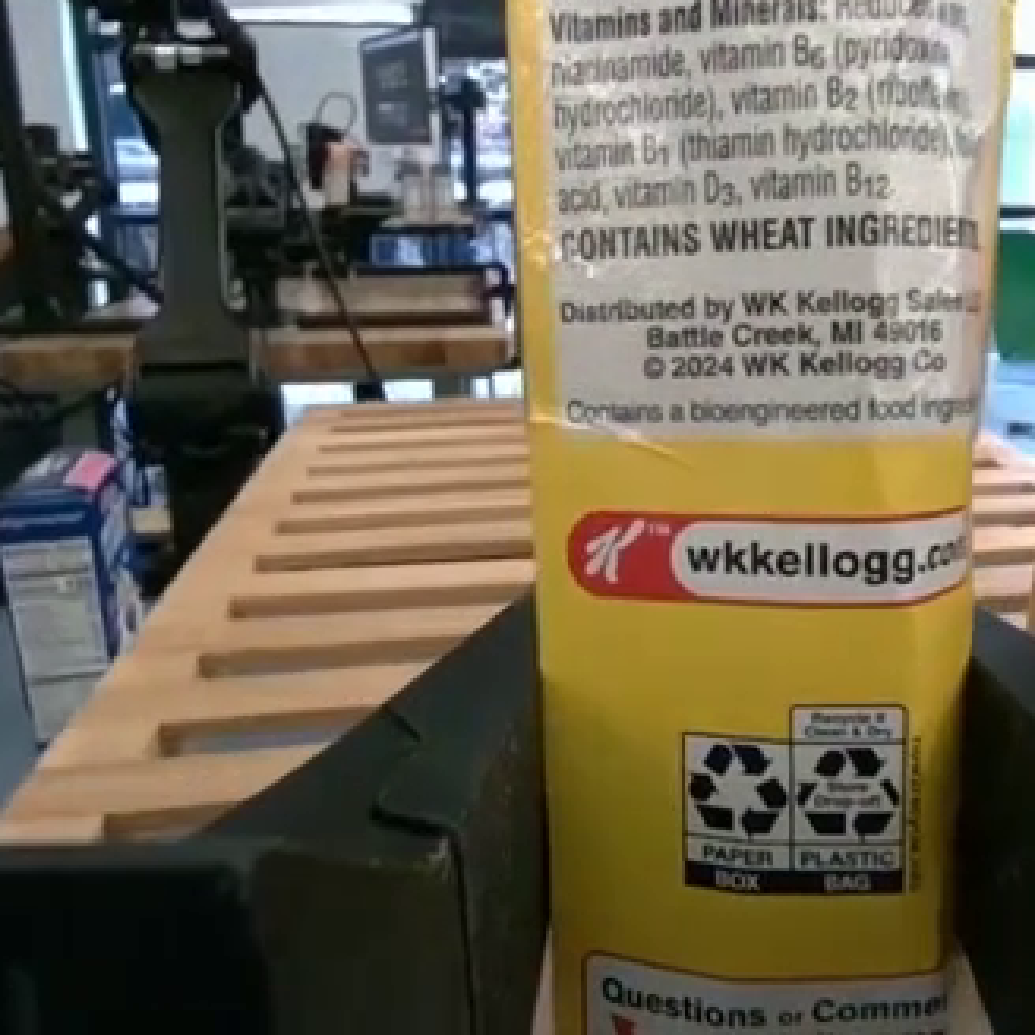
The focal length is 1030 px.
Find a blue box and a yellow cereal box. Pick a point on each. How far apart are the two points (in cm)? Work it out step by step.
Blue box: at (61, 509), depth ≈ 44.9 cm
Yellow cereal box: at (765, 52), depth ≈ 6.6 cm
Gap across the image ≈ 27.7 cm
Depth gap = 44.9 − 6.6 = 38.3 cm
Distance = √(gap across the image² + depth gap²) = √(27.7² + 38.3²) = 47.3 cm
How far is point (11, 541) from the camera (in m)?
0.446
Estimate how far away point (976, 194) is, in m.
0.070
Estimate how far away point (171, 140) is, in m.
0.662
